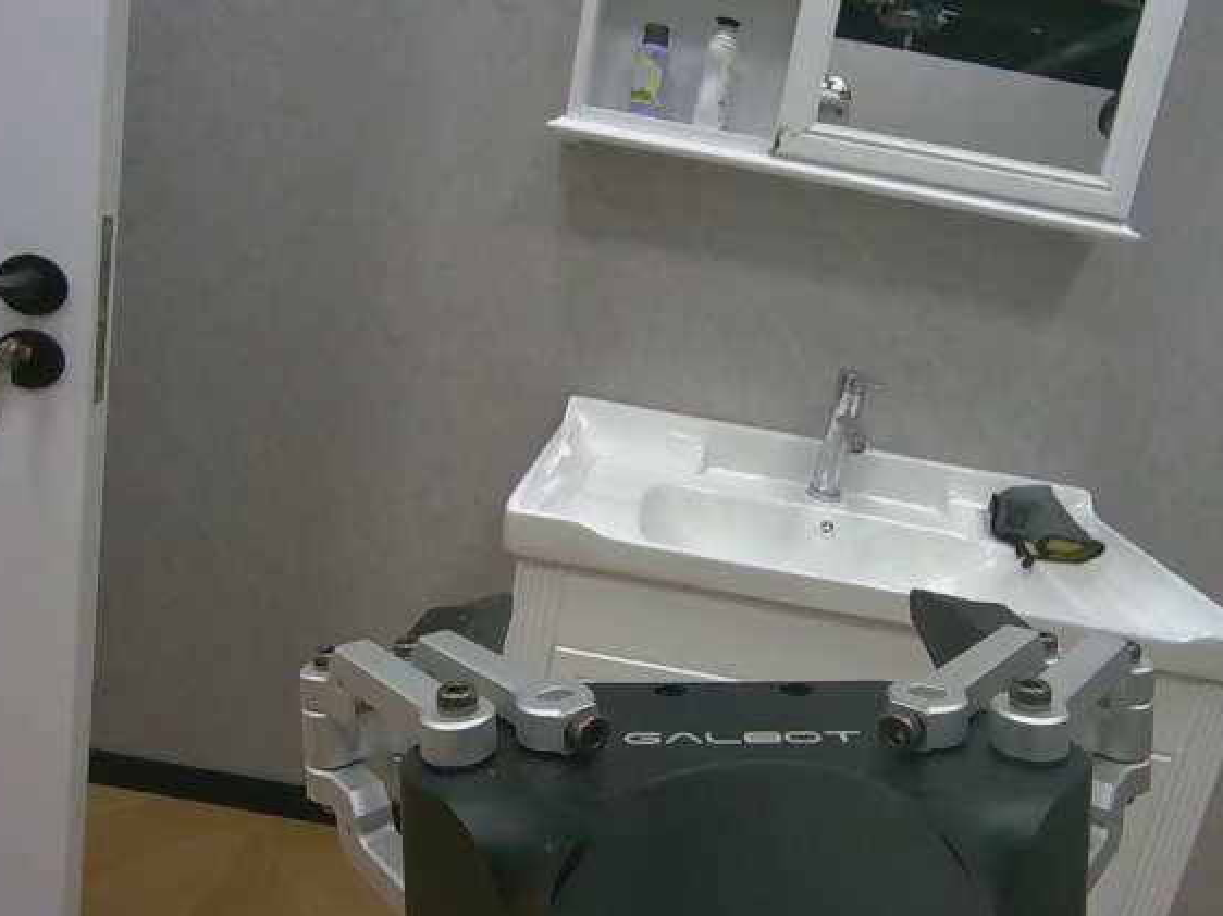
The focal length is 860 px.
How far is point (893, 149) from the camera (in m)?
1.130
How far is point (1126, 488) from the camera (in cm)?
131.0
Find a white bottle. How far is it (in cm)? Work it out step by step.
Location: (712, 105)
Endpoints: (707, 127), (729, 18)
Size in the image = √((729 - 707)² + (127 - 18)²) = 111 px
Physical size ≈ 14.2 cm
Distance from the camera = focal length · physical size / size in the image = 860 · 14.2 / 111 = 110.0 cm
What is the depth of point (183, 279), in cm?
128.9
